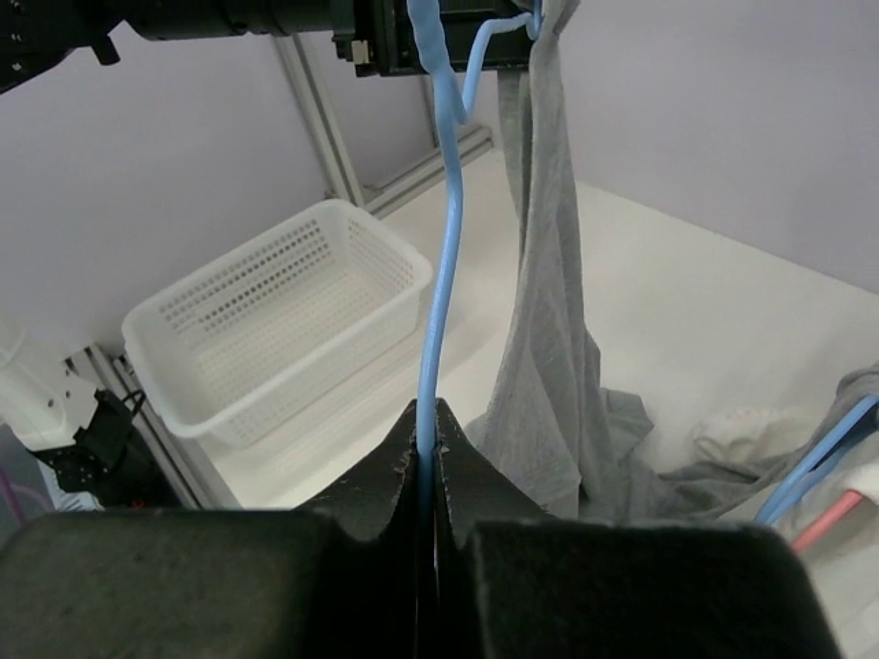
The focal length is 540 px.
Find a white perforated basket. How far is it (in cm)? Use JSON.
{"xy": [236, 346], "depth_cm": 77.0}
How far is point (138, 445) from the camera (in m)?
0.621
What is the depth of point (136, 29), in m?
0.256
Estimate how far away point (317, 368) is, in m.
0.615
